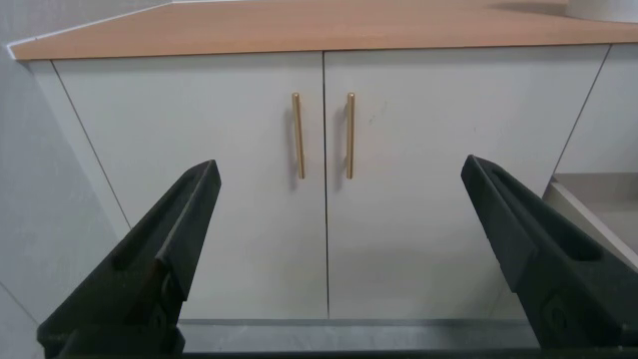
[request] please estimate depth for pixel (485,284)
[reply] 27.6 inches.
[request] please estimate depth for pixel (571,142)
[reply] 19.7 inches.
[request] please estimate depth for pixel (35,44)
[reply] 17.4 inches.
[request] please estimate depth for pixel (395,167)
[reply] 20.9 inches.
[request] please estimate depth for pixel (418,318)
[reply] 33.6 inches.
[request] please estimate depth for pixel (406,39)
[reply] 16.2 inches.
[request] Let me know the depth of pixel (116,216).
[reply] 23.7 inches.
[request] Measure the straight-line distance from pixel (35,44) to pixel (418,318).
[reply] 37.1 inches.
